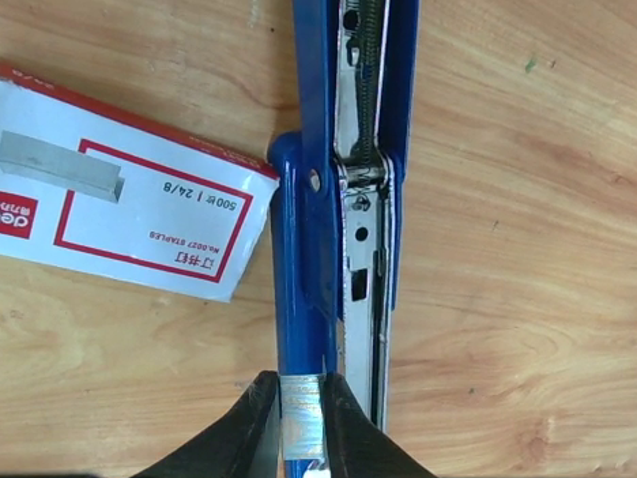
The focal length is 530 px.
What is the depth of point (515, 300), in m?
0.222
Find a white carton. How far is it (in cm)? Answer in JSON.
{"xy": [82, 185], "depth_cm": 12.1}
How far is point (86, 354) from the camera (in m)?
0.157
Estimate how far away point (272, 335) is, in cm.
18.1
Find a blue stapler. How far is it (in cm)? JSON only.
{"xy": [336, 206], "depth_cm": 13.3}
